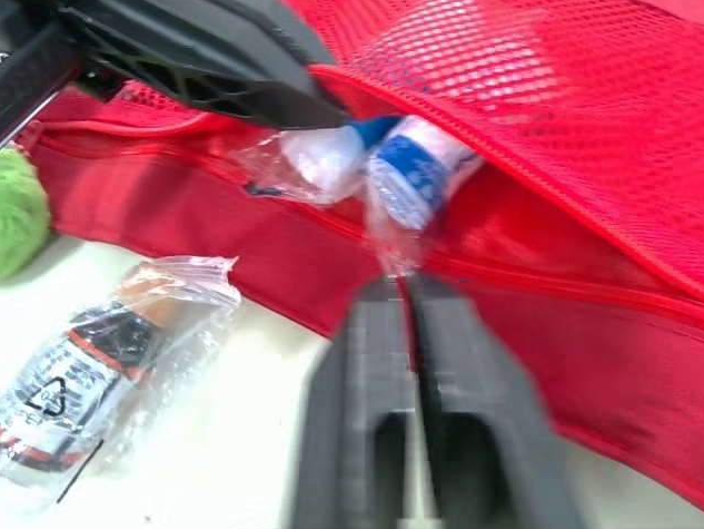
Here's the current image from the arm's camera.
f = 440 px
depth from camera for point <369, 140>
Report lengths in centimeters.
12.4 centimeters.
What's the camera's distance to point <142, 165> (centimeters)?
17.6 centimeters.
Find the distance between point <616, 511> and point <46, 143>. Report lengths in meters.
0.250 meters.
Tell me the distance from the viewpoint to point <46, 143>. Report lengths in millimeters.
197 millimeters.
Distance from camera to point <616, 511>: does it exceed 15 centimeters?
Nope.
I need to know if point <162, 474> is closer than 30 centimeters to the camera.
Yep.
